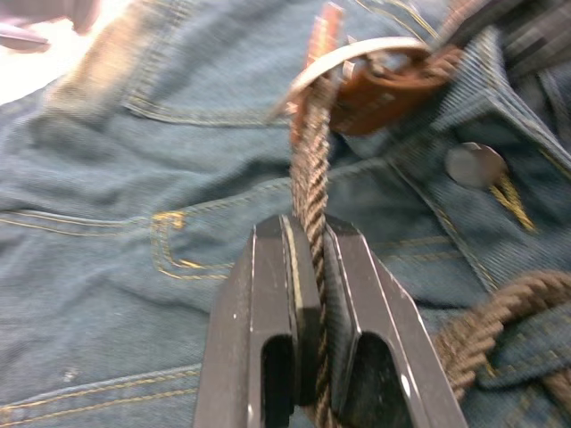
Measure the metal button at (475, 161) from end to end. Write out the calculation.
Actual size ≈ 1.5 cm
Edge pixels: (475, 143), (475, 188)
Apparent size = 188 - 143 = 45 px
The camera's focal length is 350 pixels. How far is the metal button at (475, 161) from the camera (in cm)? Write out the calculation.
Distance = focal length × actual size / apparent size = 350 × 1.5 / 45 = 11.7 cm
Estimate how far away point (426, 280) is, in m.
0.118
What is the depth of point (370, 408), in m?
0.060
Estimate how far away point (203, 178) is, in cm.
18.7
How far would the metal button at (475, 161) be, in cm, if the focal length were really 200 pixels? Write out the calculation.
Distance = focal length × actual size / apparent size = 200 × 1.5 / 45 = 6.7 cm
